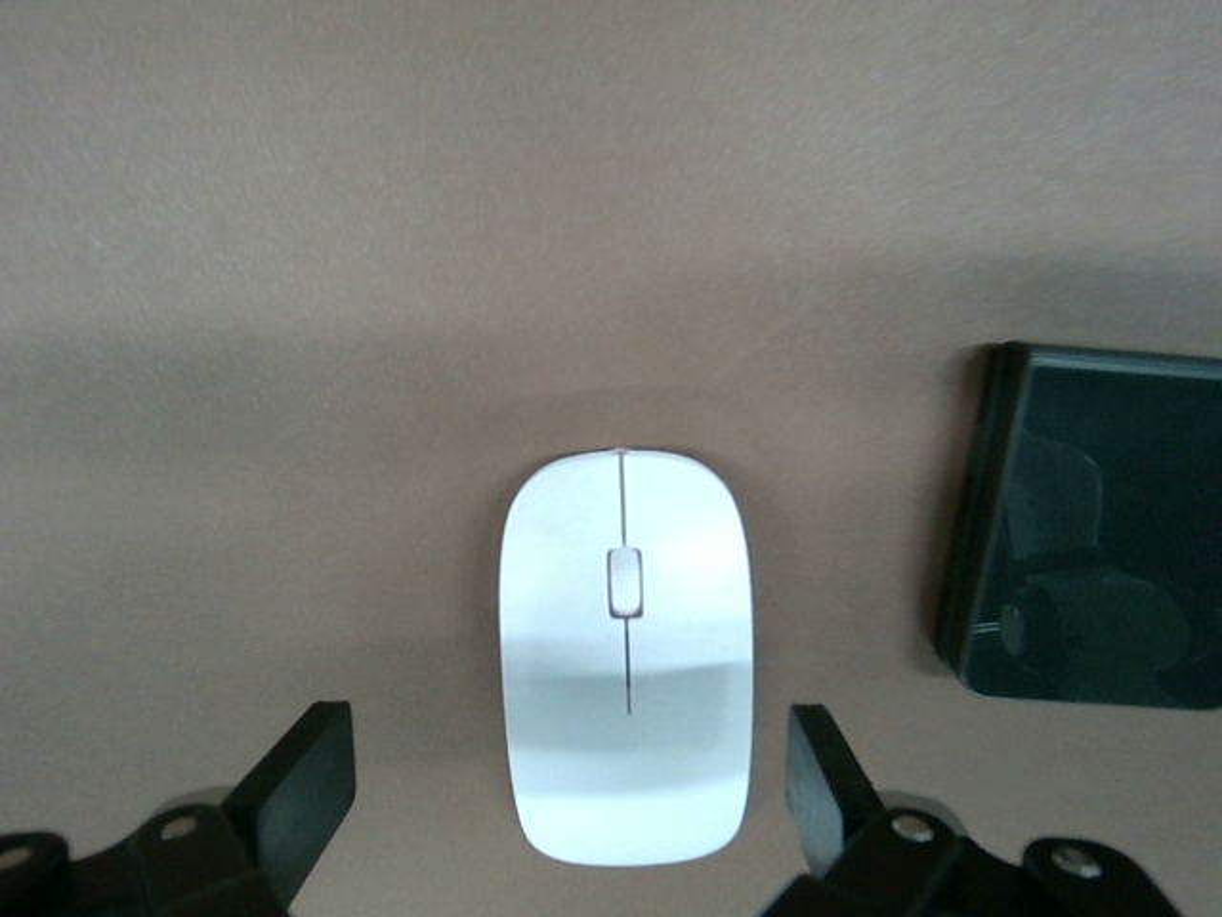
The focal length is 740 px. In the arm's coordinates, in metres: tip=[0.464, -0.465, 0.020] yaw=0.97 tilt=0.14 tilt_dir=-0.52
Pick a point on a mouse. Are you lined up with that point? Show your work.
Mouse: at (625, 564)
Going straight down, the gripper lands at: (571, 736)
Offset right in the image ≈ 0.013 m
Offset up in the image ≈ 0.041 m
Image right, in the arm's axes = (cos(yaw), sin(yaw)) = (cos(0.97), sin(0.97)) = (0.565, 0.825)
Image up, in the arm's axes = (-sin(yaw), cos(yaw)) = (-0.825, 0.565)
Move = offset right × image right + offset up × image up = 0.013 × (0.565, 0.825) + 0.041 × (-0.825, 0.565) = (-0.026, 0.034) m
Goal = tip + move = (0.464, -0.465) + (-0.026, 0.034) = (0.438, -0.431) m
Distance to move = √((-0.026)² + 0.034²) = 0.043 m
Lined up (within 0.02 m)? 0.043 ≥ 0.02, so no
